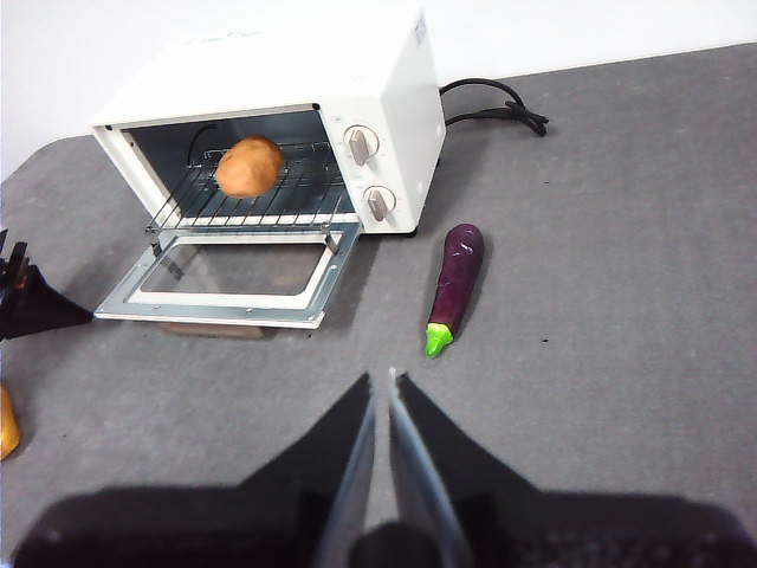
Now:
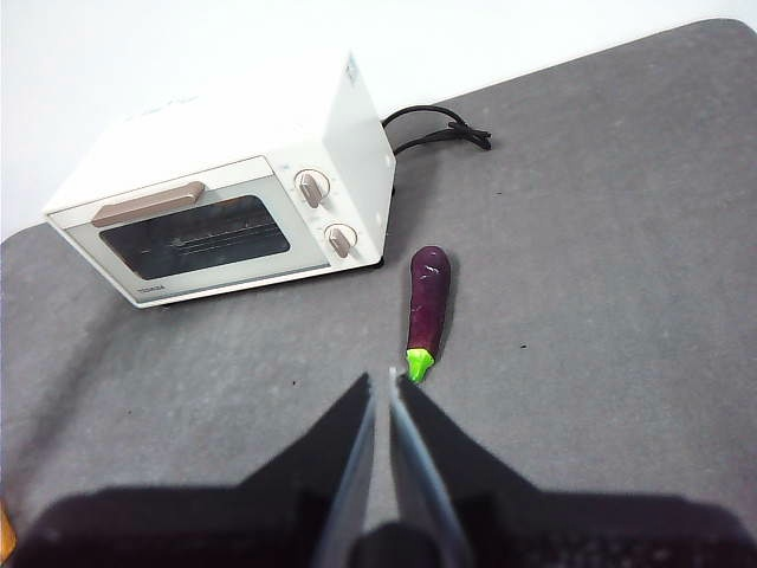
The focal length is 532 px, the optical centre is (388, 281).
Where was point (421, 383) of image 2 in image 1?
[436, 360]
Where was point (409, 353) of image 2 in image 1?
[430, 327]
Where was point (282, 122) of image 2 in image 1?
[342, 72]
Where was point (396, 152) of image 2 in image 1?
[448, 122]
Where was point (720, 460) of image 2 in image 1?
[726, 487]
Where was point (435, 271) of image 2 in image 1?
[469, 250]
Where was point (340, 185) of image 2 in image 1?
[389, 146]
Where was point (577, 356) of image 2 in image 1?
[598, 360]
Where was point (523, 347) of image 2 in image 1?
[544, 341]
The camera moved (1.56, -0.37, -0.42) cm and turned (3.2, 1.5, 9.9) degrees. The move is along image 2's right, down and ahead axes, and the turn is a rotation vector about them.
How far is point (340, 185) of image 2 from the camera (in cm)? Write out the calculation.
Match in image 1: (389, 146)
Lens distortion: small
Corrected for the turn = (389, 146) rotated by (-3.2, -1.5, -9.9) degrees = (355, 180)
Disparity in x = 355 - 340 = 15 px
Pixels from centre = 355 - 388 = -33 px
Depth = (focal length * move right - pixels from centre * move ahead) / disparity = (532 * 1.56 - (-33) * (-0.42)) / 15 = (829.92 - 13.86) / 15 = 816.06 / 15 = 54.4 cm
